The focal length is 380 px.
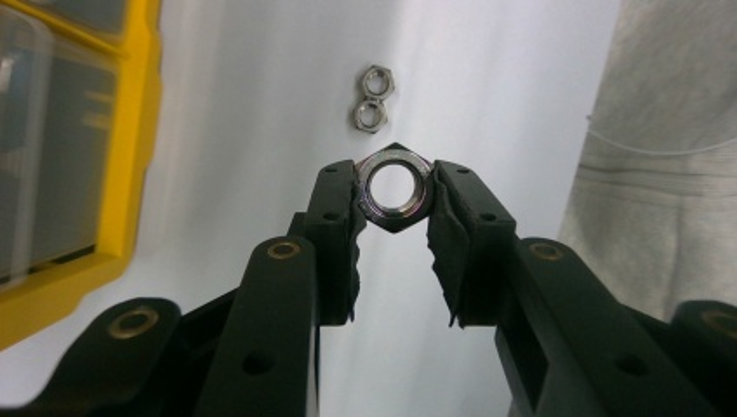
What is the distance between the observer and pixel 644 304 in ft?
0.86

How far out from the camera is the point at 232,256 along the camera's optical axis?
0.26 m

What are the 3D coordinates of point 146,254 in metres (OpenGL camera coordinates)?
(-0.152, -0.032, -0.259)

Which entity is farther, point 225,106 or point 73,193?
point 225,106

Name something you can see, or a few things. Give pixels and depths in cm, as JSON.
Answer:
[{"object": "steel hex nut", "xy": [395, 186], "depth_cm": 26.0}]

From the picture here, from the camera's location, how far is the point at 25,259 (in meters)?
0.17

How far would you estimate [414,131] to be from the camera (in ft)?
0.83

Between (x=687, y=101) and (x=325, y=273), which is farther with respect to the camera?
(x=687, y=101)

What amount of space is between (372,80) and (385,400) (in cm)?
23.0

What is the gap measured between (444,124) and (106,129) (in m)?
0.21

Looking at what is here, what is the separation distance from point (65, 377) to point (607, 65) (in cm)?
32.9

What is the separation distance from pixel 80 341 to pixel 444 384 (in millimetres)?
269

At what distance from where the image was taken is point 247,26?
243 millimetres

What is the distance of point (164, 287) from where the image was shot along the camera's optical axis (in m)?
0.26

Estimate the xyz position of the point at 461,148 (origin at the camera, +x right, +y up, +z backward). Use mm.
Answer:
(65, 40, -257)

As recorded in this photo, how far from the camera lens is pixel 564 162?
26.0cm

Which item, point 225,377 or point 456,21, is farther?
point 456,21

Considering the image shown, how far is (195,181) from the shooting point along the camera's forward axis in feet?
0.83
